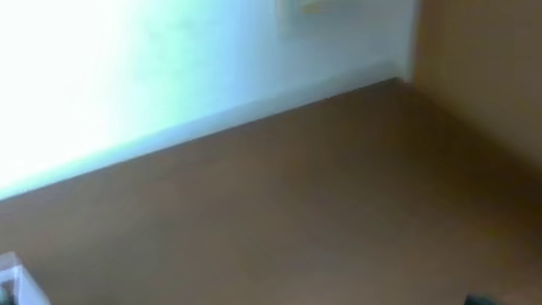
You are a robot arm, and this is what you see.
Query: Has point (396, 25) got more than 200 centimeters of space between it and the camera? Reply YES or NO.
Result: NO
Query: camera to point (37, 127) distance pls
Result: 59.0 centimeters
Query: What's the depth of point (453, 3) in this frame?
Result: 68.5 centimeters
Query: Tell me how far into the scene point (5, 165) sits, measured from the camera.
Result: 60.0 centimeters
